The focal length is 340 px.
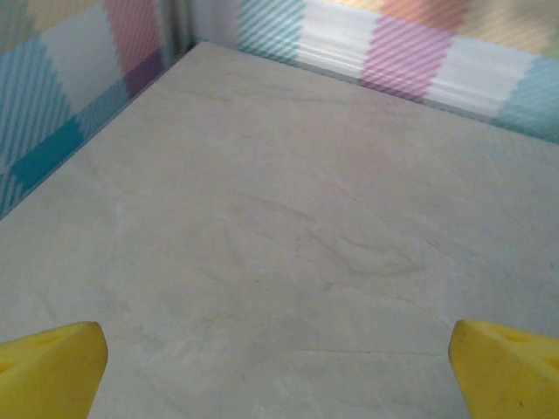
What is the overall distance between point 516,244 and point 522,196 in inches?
2.65

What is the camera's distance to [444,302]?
0.854 feet

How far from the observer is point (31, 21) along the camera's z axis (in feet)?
0.953

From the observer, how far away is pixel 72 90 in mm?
356

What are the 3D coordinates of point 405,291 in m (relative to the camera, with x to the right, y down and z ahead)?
(0.101, 0.063, 0.263)

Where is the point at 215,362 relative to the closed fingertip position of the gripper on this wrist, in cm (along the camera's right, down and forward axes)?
(-3.9, 6.2, 12.6)

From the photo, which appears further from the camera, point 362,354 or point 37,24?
point 37,24

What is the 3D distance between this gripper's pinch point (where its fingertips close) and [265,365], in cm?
14.4

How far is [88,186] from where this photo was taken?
0.295 m

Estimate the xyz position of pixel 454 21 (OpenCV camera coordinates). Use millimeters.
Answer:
(196, -206, 369)

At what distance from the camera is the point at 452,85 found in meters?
0.416

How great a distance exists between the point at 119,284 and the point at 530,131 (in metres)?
0.487

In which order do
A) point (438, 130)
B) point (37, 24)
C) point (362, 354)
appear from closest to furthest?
point (362, 354) < point (37, 24) < point (438, 130)

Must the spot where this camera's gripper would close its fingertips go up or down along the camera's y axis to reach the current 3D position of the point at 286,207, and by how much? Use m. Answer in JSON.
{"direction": "up", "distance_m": 0.038}

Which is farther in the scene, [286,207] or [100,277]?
[286,207]

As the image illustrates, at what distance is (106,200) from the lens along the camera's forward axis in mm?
288

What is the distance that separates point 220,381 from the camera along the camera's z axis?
0.212m

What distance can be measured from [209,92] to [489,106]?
13.42 inches

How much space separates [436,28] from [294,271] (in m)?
0.322

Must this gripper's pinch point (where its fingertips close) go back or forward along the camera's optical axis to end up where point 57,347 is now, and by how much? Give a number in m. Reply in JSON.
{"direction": "back", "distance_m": 0.018}

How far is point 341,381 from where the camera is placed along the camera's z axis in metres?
0.219

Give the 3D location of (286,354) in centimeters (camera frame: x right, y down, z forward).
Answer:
(0.8, 9.5, 22.6)

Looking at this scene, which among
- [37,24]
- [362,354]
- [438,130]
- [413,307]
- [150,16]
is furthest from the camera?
[150,16]

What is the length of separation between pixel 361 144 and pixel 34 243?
1.013 feet

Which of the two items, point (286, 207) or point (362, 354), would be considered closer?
point (362, 354)

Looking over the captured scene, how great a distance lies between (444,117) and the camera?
0.411m

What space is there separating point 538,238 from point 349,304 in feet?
0.650
